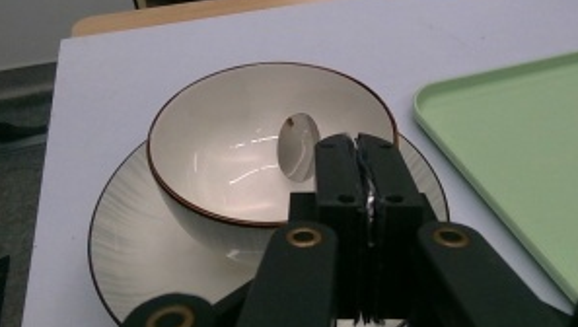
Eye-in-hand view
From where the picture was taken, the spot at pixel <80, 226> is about 10 in away.
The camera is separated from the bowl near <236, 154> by 9 in.
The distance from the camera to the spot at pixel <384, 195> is 3 in.
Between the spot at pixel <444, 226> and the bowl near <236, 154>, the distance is 7 in.
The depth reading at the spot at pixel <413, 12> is 17 in.
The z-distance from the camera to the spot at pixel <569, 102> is 13 in.
